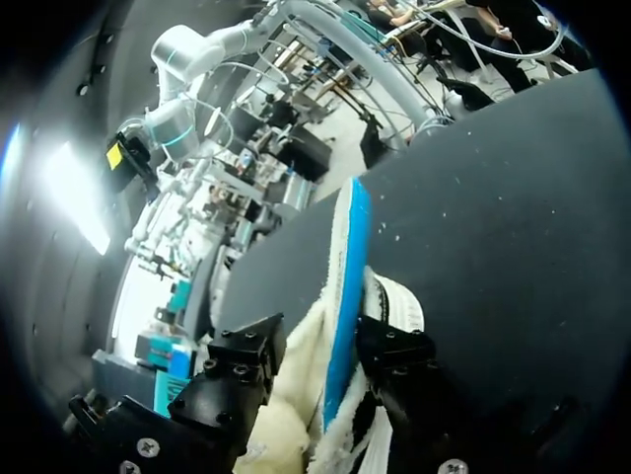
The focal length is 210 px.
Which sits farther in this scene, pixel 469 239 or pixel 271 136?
pixel 271 136

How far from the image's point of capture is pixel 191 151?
44.6 cm

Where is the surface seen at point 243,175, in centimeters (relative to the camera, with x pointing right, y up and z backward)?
(-88.5, 75.8, -213.8)

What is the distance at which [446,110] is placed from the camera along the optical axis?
2.431 ft

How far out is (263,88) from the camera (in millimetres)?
3726

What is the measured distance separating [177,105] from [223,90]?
5.342m

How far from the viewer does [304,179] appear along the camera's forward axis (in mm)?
2130

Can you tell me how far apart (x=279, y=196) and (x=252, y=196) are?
0.385m

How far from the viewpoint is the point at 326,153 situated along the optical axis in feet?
7.210

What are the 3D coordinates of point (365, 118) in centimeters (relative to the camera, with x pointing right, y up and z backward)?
(26.0, 74.3, -107.6)

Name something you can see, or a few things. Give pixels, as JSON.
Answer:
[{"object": "shoe", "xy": [347, 247]}]

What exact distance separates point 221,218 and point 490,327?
4043 millimetres

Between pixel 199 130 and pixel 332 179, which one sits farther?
pixel 199 130

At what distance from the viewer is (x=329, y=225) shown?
0.284 metres

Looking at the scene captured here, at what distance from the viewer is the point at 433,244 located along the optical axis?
15.2 cm

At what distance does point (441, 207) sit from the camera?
15.8 cm

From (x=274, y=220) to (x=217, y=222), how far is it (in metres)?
1.853

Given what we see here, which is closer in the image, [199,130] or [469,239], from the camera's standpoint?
[469,239]
